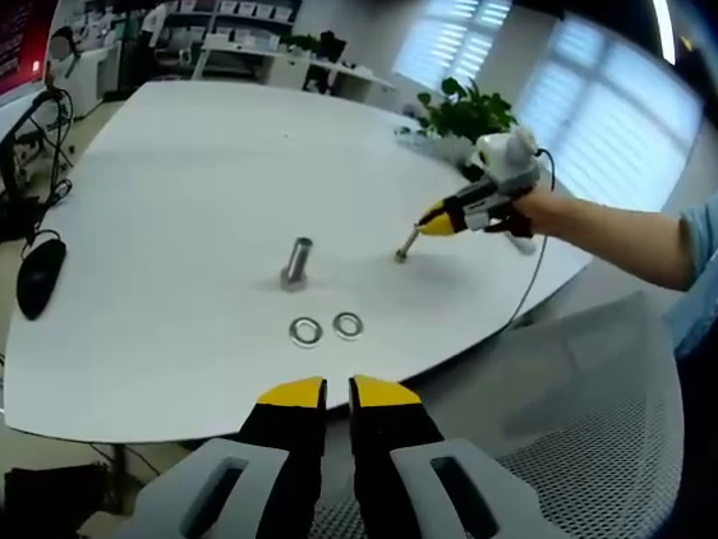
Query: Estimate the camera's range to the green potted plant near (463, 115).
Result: 80.8 centimeters
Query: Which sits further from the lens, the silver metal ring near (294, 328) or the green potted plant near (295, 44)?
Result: The green potted plant
